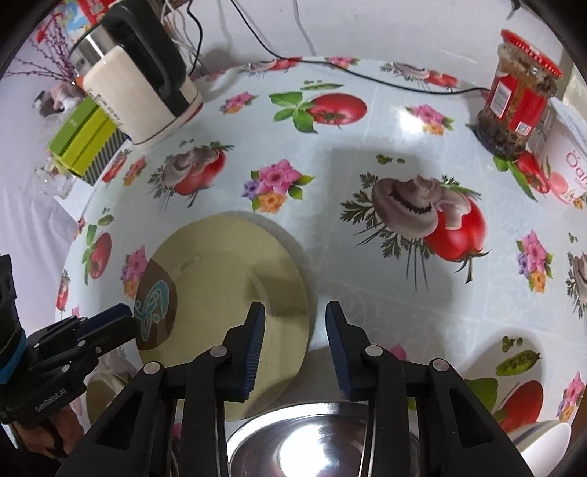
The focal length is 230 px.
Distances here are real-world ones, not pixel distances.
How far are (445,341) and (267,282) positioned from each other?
0.416ft

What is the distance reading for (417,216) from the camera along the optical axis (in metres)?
0.150

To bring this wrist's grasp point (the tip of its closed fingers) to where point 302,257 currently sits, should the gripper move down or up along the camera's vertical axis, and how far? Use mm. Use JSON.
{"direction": "up", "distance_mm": 31}

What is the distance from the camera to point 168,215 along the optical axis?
208 mm

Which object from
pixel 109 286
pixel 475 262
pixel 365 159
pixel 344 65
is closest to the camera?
pixel 475 262

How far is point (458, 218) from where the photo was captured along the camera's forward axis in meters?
0.141

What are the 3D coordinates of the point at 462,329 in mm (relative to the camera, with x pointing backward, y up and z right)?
(-114, -54, 114)

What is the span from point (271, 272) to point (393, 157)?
0.142m

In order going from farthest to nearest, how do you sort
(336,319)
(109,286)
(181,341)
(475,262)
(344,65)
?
1. (344,65)
2. (109,286)
3. (181,341)
4. (475,262)
5. (336,319)

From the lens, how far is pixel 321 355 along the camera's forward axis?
0.133 metres

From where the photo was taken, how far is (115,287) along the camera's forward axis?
19.9cm

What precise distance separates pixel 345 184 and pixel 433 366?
14.4cm

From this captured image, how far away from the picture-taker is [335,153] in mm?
186

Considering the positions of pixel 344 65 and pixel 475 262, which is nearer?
pixel 475 262

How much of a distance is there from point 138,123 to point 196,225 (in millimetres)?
234

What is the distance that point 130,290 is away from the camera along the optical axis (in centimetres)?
19.0

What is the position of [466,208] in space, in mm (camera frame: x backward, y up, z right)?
(-141, 33, 140)

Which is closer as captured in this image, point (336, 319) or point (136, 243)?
point (336, 319)

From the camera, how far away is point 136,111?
0.217m

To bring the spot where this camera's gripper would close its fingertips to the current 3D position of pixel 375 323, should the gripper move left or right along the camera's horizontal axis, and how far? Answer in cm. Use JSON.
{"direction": "right", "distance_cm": 5.2}

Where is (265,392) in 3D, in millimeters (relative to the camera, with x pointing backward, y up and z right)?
(-117, -86, -17)

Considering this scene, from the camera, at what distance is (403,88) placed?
8.03 inches

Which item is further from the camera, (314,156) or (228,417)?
(314,156)

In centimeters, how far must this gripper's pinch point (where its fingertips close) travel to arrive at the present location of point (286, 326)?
1.1

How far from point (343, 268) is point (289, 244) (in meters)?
0.043

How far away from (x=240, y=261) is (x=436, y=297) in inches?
5.45

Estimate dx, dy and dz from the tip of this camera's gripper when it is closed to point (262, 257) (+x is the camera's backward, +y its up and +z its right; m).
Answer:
(-0.020, 0.031, -0.021)
